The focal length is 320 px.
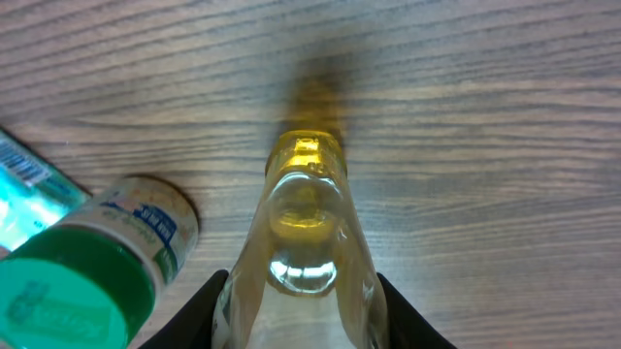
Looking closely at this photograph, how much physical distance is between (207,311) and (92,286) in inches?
3.48

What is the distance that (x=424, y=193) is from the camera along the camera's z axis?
192 millimetres

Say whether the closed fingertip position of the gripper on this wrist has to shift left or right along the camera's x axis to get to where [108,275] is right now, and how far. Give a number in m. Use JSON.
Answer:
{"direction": "left", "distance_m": 0.084}

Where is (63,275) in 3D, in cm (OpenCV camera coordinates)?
(-9.9, 4.2, 12.6)

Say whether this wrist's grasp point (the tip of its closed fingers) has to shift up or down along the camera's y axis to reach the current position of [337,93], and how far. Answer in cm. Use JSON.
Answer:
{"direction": "up", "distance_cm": 7.8}

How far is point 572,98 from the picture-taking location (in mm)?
165

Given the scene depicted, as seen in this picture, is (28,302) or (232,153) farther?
(232,153)

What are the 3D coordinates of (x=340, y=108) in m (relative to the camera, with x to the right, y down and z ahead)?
(0.018, -0.036, 0.175)

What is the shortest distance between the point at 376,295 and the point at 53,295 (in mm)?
135

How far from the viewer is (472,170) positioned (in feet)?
0.605

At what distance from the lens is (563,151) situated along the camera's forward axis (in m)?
0.176

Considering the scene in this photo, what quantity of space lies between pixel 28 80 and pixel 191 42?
0.102 metres

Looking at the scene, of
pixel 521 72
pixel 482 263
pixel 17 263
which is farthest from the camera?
pixel 482 263

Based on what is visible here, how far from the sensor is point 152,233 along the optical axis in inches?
6.37

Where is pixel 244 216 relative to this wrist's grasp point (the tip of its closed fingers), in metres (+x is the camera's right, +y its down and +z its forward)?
(-0.042, -0.006, 0.112)

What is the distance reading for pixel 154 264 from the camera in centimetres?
15.4

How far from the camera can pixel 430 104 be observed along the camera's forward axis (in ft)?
0.562

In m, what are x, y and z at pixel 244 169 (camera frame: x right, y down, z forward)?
(-0.039, -0.002, 0.194)

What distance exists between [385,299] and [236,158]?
5.38 inches

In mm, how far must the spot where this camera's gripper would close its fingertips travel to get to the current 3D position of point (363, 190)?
108

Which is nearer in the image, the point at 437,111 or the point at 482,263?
the point at 437,111

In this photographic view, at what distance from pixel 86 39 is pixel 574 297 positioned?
0.346 metres

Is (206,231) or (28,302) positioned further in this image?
(206,231)

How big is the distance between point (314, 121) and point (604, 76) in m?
0.151

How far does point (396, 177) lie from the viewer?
0.622ft

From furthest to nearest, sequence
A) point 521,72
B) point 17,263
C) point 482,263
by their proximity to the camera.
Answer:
point 482,263, point 521,72, point 17,263

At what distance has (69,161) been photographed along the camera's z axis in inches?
7.87
